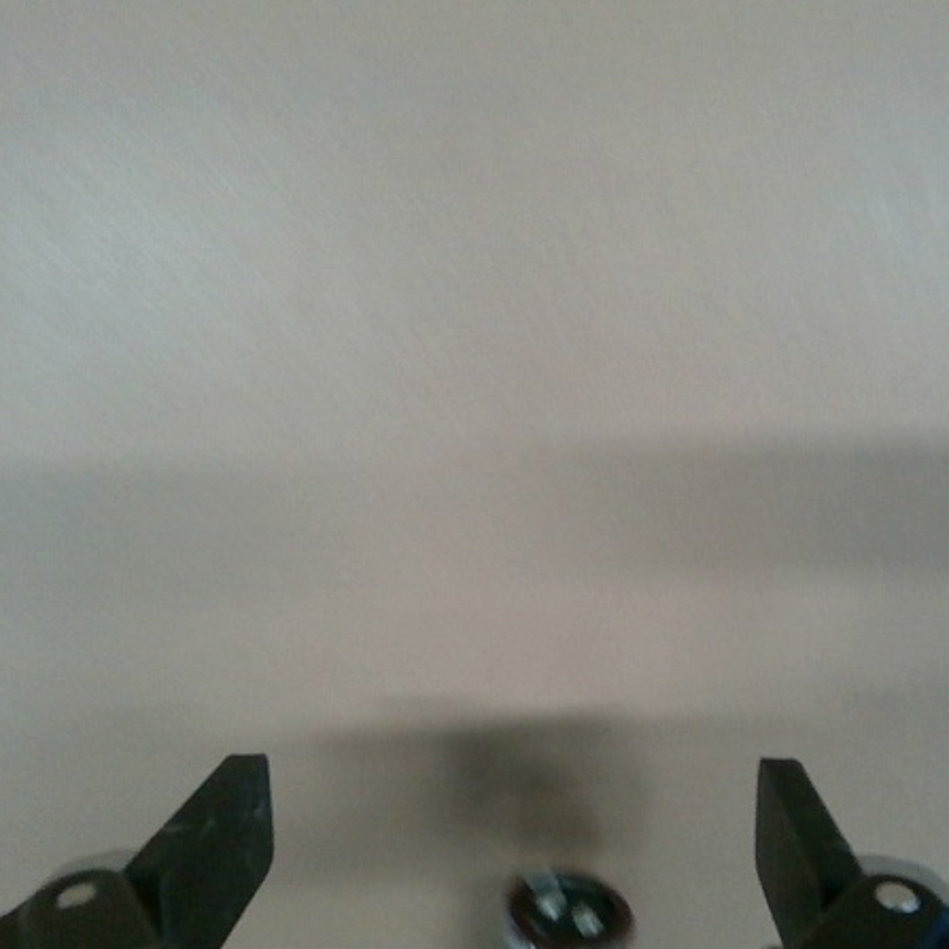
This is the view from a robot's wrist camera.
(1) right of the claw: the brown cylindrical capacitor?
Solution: Yes
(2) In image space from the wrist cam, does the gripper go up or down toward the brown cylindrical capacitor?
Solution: down
